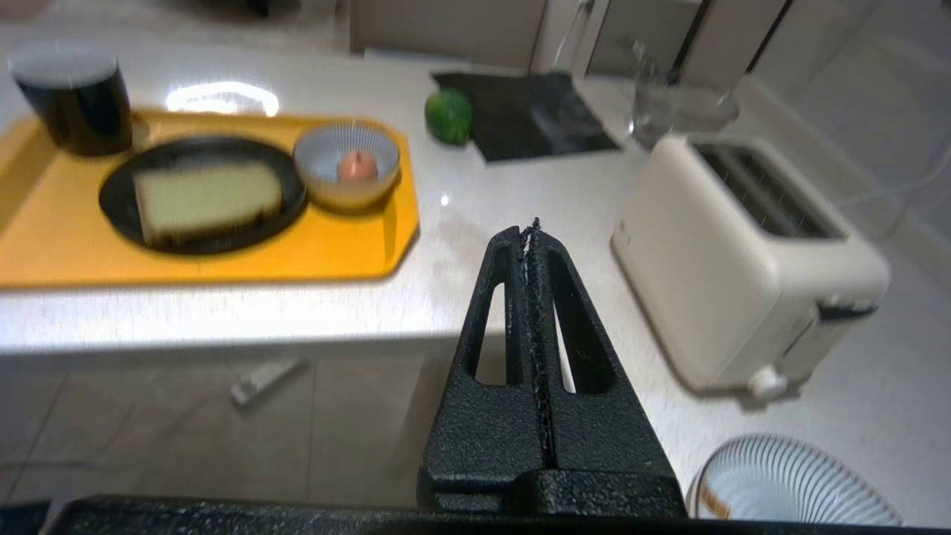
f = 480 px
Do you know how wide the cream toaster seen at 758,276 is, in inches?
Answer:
9.2 in.
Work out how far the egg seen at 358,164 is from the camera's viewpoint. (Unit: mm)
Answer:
538 mm.
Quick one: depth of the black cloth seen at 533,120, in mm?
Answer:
773 mm.
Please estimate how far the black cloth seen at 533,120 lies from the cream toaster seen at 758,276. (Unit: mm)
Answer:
493 mm.
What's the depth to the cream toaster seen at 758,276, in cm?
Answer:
36.2 cm.
